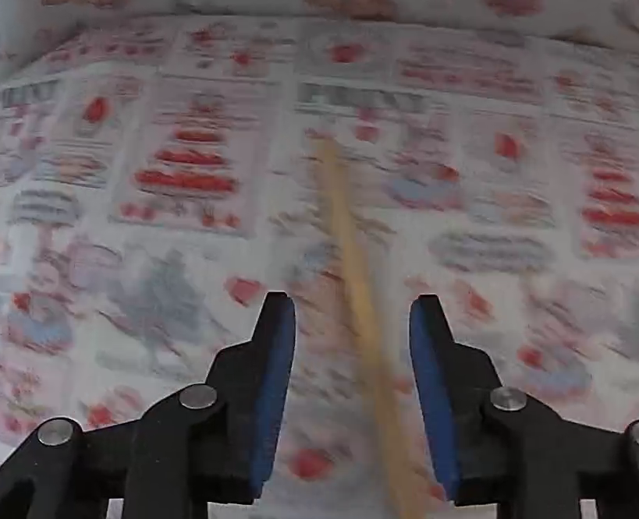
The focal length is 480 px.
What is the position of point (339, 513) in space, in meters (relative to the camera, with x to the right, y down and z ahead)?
(0.005, 0.076, 0.129)

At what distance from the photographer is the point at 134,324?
15.0cm

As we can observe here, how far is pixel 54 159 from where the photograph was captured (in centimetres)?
17.5

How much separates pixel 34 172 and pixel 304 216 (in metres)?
0.116

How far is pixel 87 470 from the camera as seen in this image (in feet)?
0.233

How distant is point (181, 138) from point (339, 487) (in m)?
0.139

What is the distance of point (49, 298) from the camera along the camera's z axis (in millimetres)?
151

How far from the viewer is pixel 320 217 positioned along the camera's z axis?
0.553ft

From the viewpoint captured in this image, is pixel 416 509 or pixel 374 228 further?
pixel 374 228

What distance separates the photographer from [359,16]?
20.8cm

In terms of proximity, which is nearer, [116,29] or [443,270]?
[443,270]

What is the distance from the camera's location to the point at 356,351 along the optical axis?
0.492ft

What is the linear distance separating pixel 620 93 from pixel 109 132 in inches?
9.76

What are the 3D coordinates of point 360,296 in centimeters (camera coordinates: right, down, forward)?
(1.3, 1.2, 15.7)

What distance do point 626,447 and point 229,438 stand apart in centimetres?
6.8

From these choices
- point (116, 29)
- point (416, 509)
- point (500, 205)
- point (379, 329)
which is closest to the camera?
point (416, 509)

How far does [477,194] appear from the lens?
0.174 m

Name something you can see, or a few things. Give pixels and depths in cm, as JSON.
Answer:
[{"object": "tablecloth", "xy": [623, 365], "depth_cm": 14.7}, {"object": "loose chopstick", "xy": [362, 311], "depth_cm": 15.5}]
